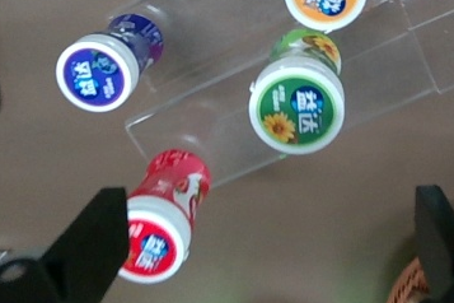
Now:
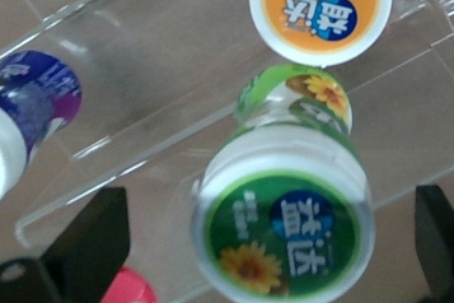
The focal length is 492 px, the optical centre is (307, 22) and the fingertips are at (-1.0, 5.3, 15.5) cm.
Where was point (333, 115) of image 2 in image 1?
[328, 57]
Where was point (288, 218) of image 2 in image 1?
[299, 100]
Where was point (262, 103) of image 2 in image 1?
[288, 48]
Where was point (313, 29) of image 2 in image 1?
[320, 8]
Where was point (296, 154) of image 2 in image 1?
[306, 69]
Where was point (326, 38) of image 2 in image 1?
[327, 14]
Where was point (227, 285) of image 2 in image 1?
[265, 136]
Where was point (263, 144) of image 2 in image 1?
[289, 63]
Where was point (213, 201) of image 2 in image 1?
[262, 90]
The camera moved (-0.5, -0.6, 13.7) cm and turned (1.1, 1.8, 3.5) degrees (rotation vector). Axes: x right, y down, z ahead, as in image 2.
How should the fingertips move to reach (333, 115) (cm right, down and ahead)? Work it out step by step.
Match in image 1: (328, 57)
Lens distortion: small
Corrected for the turn = (328, 57) rotated by (-1.1, -1.8, -3.5) degrees = (315, 66)
Shift in y = 66 - 115 = -49 px
Pixels from centre = 66 - 22 = 44 px
Depth = (focal length × move down - pixels from centre × move ahead) / shift = (492 × (-0.6) - 44 × 13.7) / (-49) = (-295.2 - 602.8) / (-49) = -898 / (-49) = 18.3 cm
Right of the camera = (x - centre x) × depth / focal length = (333 - 307) × 18.3 / 492 = 1.0 cm
Down from the camera = (y - centre y) × depth / focal length = (115 - 22) × 18.3 / 492 = 3.5 cm
Offset = (right, down, depth) - fingertips = (1.0, 3.5, 18.3) - (-1.0, 5.3, 15.5) = (2.0, -1.8, 2.8) cm
Would the fingertips close on that exact spot? no
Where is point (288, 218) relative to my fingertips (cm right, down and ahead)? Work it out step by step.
Match in image 1: (299, 100)
Lens distortion: small
Corrected for the turn = (299, 100) rotated by (-1.1, -1.8, -3.5) degrees = (289, 111)
Shift in y = 111 - 218 = -107 px
Pixels from centre = 111 - 22 = 89 px
Depth = (focal length × move down - pixels from centre × move ahead) / shift = (492 × (-0.6) - 89 × 13.7) / (-107) = (-295.2 - 1219.3) / (-107) = -1514.5 / (-107) = 14.2 cm
Right of the camera = (x - centre x) × depth / focal length = (288 - 307) × 14.2 / 492 = -0.5 cm
Down from the camera = (y - centre y) × depth / focal length = (218 - 22) × 14.2 / 492 = 5.7 cm
Offset = (right, down, depth) - fingertips = (-0.5, 5.7, 14.2) - (-1.0, 5.3, 15.5) = (0.5, 0.4, -1.3) cm
Would the fingertips close on that exact spot? yes
